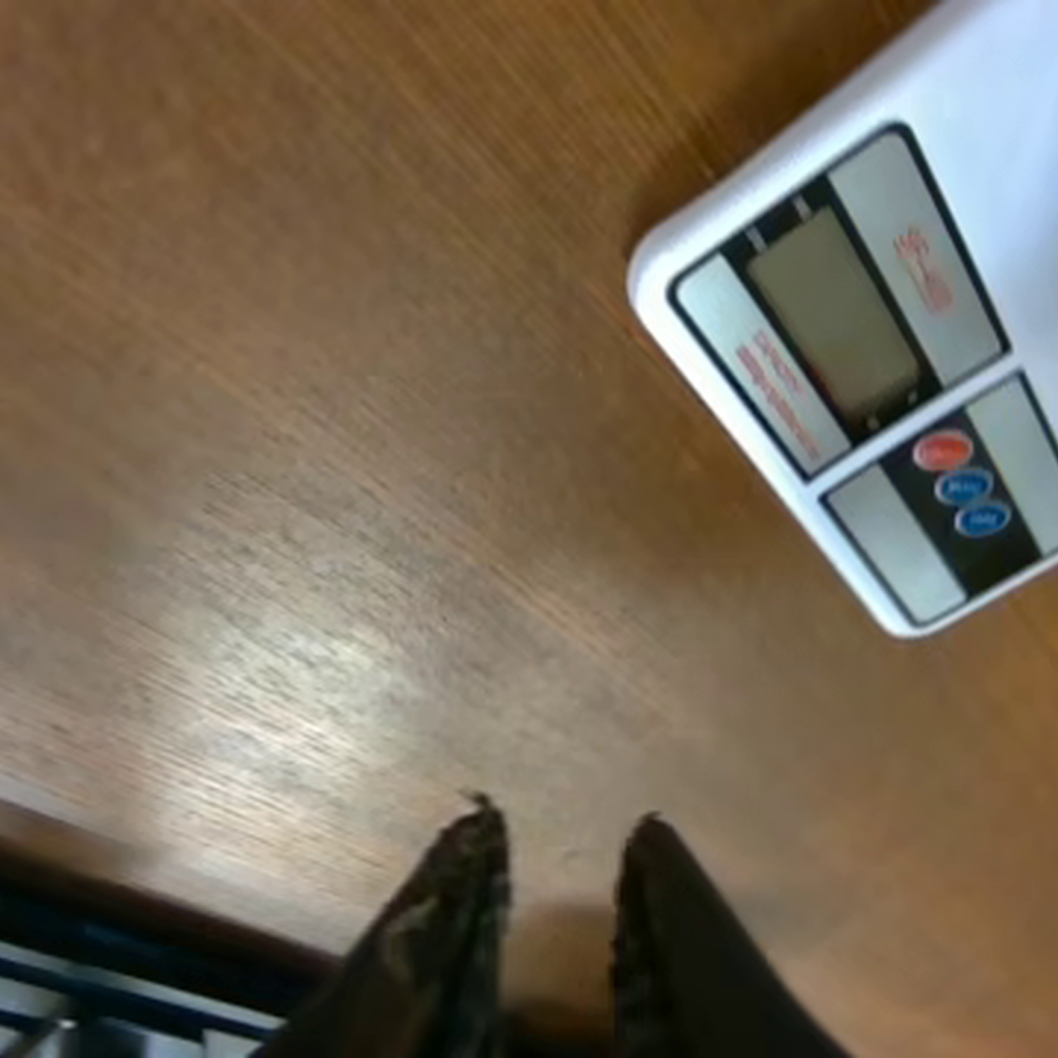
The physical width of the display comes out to 21 millimetres.
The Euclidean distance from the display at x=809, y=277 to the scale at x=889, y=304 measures 21 millimetres.
